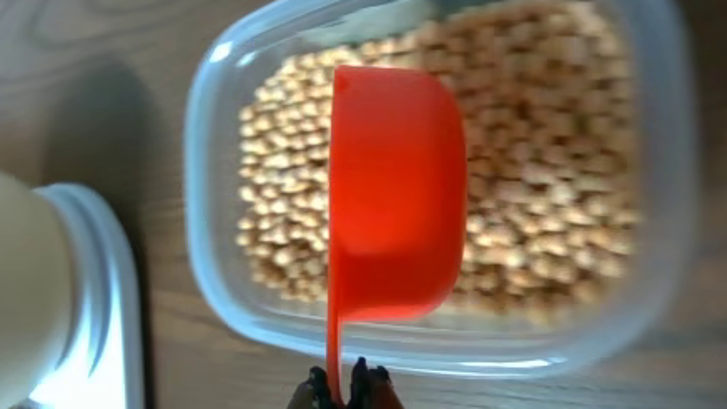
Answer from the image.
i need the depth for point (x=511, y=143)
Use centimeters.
16.1 centimetres or so.

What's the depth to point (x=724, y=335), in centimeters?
The depth is 17.1 centimetres.

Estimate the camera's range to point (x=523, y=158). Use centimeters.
Looks like 15.8 centimetres.

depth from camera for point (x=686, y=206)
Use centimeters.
It's 12.2 centimetres away.

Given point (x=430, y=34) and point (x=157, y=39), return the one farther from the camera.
Point (x=157, y=39) is the more distant one.

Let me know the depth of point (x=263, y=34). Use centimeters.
It's roughly 18.8 centimetres from the lens.

